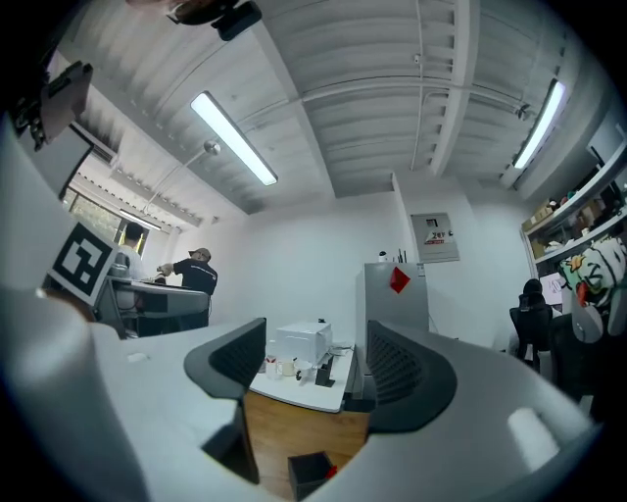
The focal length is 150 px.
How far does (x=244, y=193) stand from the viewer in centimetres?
227.6

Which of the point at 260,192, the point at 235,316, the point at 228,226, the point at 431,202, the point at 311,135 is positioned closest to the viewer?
the point at 311,135

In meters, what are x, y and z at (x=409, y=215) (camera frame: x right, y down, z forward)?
(1.035, -0.383, 1.439)

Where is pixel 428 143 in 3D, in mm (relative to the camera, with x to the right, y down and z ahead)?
(1286, -1212, 1219)

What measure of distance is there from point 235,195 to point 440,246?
2981 mm

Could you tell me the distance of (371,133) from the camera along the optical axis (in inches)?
50.27

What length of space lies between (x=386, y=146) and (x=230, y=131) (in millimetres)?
1592

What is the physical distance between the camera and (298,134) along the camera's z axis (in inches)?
53.42

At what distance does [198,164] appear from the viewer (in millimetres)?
1590

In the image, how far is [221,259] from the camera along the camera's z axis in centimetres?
240.9

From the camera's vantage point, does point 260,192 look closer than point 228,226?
Yes

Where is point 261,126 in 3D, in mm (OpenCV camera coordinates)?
(-568, -1288, 1233)

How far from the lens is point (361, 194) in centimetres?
193.4

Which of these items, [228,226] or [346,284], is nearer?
[346,284]

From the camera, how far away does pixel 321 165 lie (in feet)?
5.112

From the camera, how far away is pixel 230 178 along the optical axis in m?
1.949

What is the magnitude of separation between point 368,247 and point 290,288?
1077 mm

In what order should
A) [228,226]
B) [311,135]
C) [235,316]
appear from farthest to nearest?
[228,226]
[235,316]
[311,135]

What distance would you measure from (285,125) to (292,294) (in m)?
1.910

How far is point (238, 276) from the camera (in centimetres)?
215.1

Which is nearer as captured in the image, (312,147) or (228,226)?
(312,147)

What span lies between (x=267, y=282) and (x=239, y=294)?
21.54 inches

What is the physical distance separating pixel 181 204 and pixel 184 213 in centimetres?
34.5
